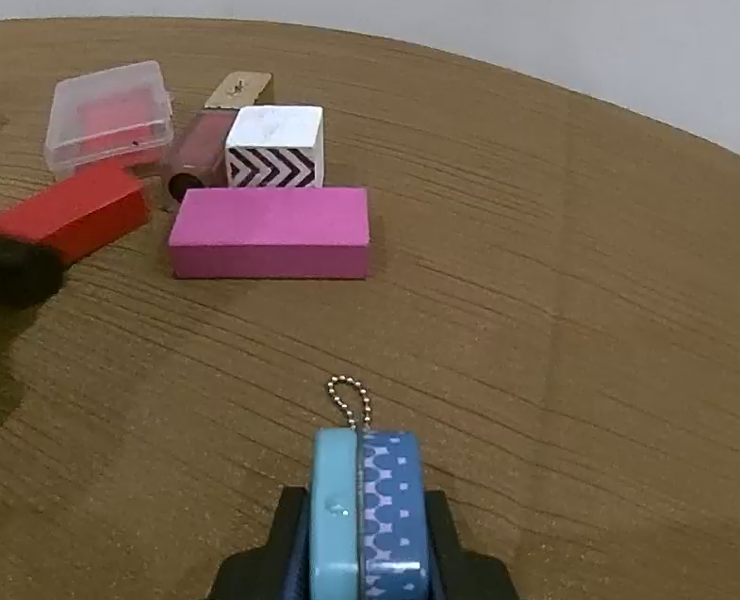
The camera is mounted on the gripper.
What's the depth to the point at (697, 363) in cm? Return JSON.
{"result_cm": 16.5}

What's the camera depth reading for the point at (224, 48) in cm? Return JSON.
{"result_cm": 31.6}

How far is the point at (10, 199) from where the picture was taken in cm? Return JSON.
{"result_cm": 20.8}

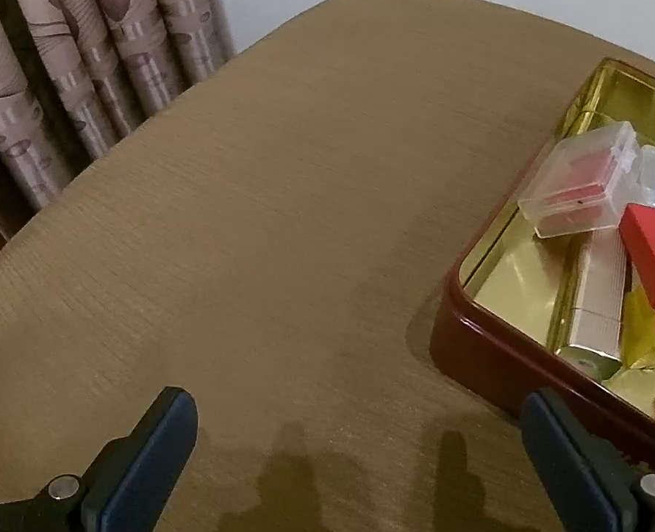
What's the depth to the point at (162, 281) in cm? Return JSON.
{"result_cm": 22.5}

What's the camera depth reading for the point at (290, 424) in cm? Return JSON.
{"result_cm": 17.6}

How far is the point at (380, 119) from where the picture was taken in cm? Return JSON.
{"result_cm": 28.5}

